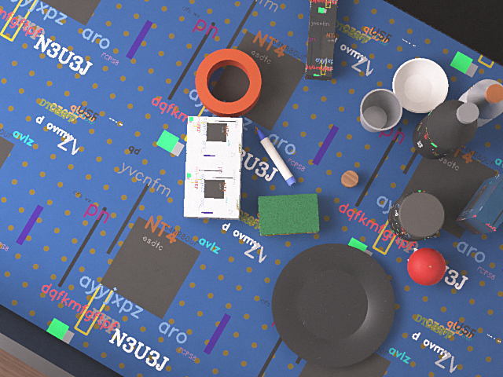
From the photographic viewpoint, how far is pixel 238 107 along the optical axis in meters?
1.730

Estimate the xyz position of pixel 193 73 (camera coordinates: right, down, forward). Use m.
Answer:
(-0.103, -0.206, 1.784)

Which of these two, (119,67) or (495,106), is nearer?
(495,106)

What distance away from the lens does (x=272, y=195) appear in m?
1.765

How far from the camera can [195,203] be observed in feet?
5.582

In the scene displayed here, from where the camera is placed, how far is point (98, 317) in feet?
5.746

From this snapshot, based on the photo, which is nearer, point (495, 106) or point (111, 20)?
point (495, 106)

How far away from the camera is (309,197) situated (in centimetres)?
172.4

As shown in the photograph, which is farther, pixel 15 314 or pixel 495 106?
pixel 15 314

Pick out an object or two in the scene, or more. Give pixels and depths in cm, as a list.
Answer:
- marker (276, 158): 175.5 cm
- jar (416, 216): 163.9 cm

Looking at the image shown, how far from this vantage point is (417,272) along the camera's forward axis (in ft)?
5.571

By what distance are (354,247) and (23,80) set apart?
66.3 centimetres

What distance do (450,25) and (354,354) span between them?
106.8 centimetres

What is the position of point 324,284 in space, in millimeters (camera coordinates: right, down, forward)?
(129, 169, 1748)

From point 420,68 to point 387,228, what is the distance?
0.291 meters

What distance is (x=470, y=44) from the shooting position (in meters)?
2.530

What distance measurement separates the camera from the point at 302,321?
174.3cm

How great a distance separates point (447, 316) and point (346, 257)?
0.206 metres
